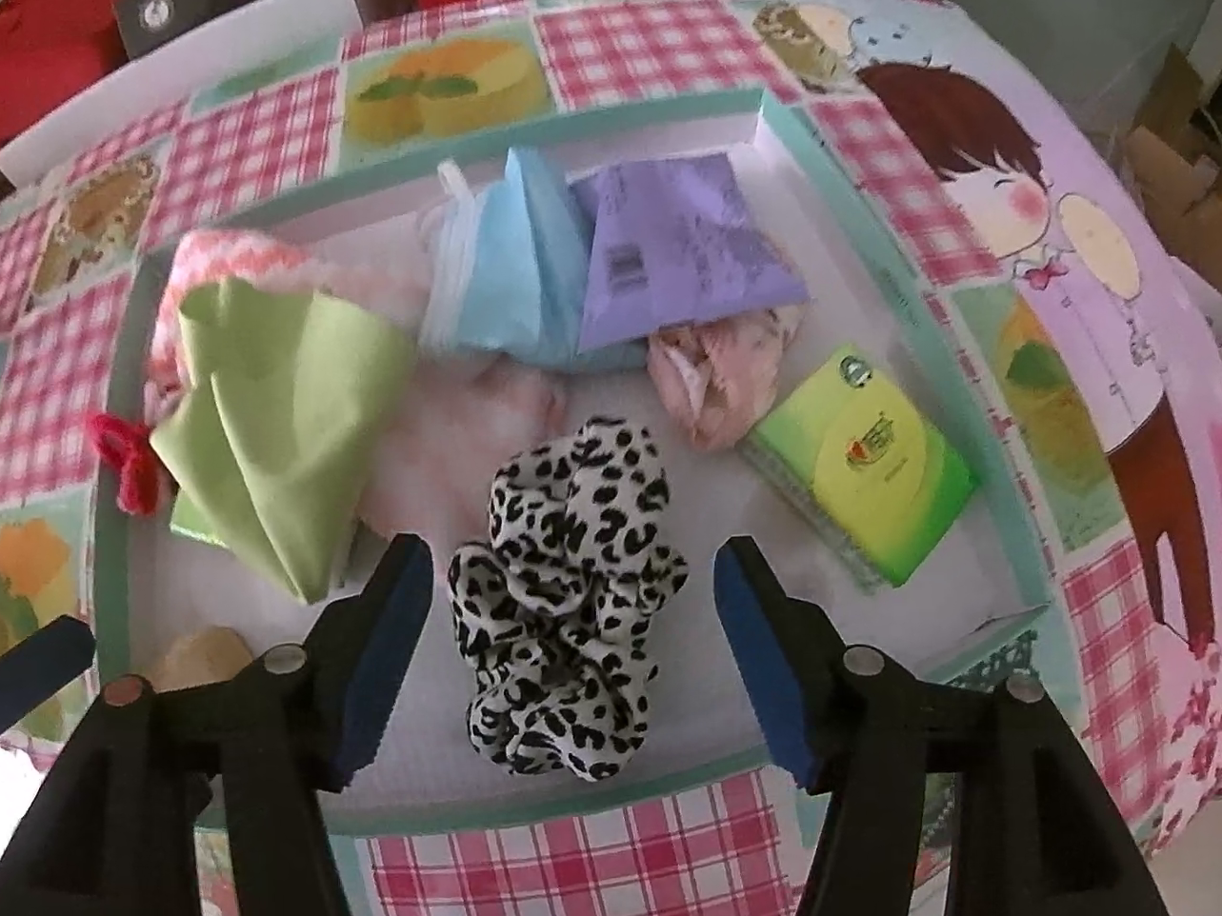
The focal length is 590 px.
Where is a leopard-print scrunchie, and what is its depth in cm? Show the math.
Pixel: (568, 597)
Edge pixels: (449, 565), (658, 620)
Size in the image = sqrt((658 - 449)^2 + (620 - 565)^2) = 216 px
Real size: about 5.2 cm
Depth = focal length * real size / size in the image = 590 * 5.2 / 216 = 14.2 cm
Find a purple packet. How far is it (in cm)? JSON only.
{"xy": [682, 235], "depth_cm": 16.3}
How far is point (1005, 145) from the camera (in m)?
0.226
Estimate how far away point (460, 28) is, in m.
0.300
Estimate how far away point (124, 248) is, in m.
0.252
